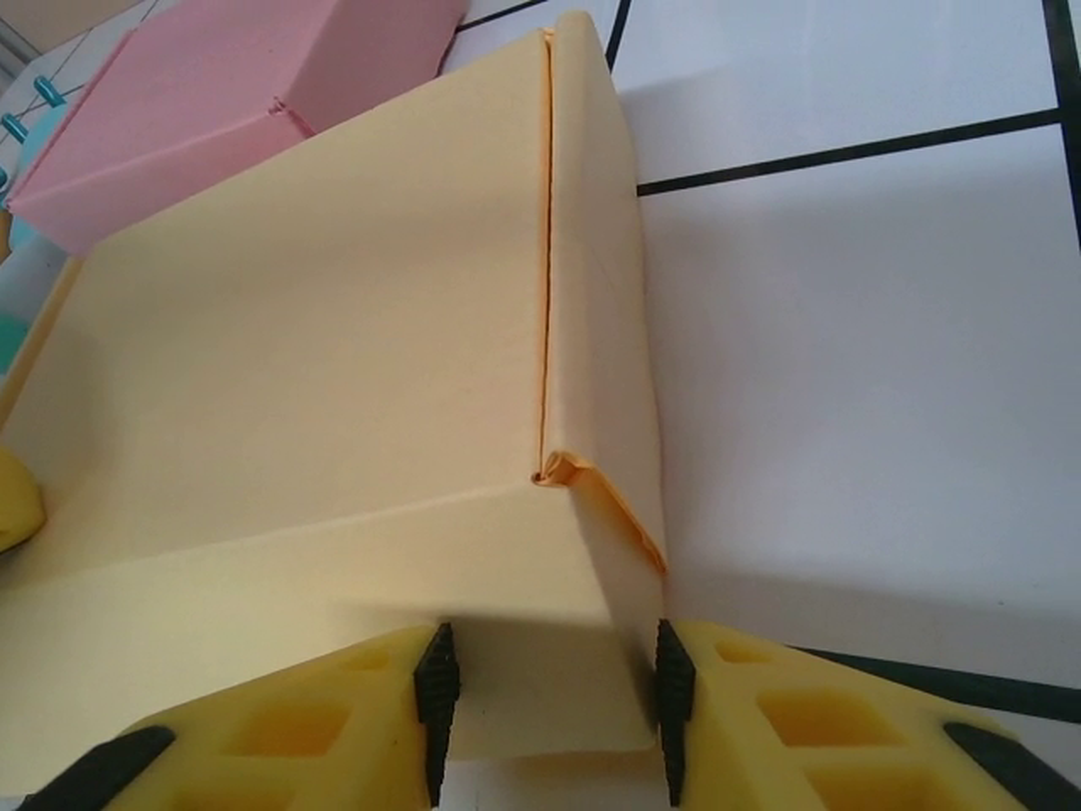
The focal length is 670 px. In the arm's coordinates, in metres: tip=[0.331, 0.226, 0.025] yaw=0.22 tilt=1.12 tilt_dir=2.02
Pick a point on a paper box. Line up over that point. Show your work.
Paper box: at (335, 413)
Where the gripper would land: (554, 658)
Gap right in the image: about -0.026 m
Gap up in the image: about 0.036 m
Image right, in the arm's axes = (cos(yaw), sin(yaw)) = (cos(0.22), sin(0.22)) = (0.976, 0.218)
Image up, in the arm's axes = (-sin(yaw), cos(yaw)) = (-0.218, 0.976)
Move = gap right * image right + gap up * image up = -0.026 * (0.976, 0.218) + 0.036 * (-0.218, 0.976) = (-0.033, 0.029) m
Goal = tip + move = (0.331, 0.226) + (-0.033, 0.029) = (0.298, 0.255) m
Distance to move = sqrt((-0.033)^2 + 0.029^2) = 0.044 m
Lined up before moving (within 0.02 m)? 0.044 >= 0.02, so no
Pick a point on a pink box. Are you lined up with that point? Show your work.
Pink box: at (211, 88)
Where the gripper would land: (554, 658)
Gap right in the image: about -0.095 m
Gap up in the image: about 0.171 m
Image right, in the arm's axes = (cos(yaw), sin(yaw)) = (cos(0.22), sin(0.22)) = (0.976, 0.218)
Image up, in the arm's axes = (-sin(yaw), cos(yaw)) = (-0.218, 0.976)
Move = gap right * image right + gap up * image up = -0.095 * (0.976, 0.218) + 0.171 * (-0.218, 0.976) = (-0.130, 0.146) m
Goal = tip + move = (0.331, 0.226) + (-0.130, 0.146) = (0.201, 0.372) m
Distance to move = sqrt((-0.130)^2 + 0.146^2) = 0.195 m
Lined up (within 0.02 m)? 0.195 >= 0.02, so no
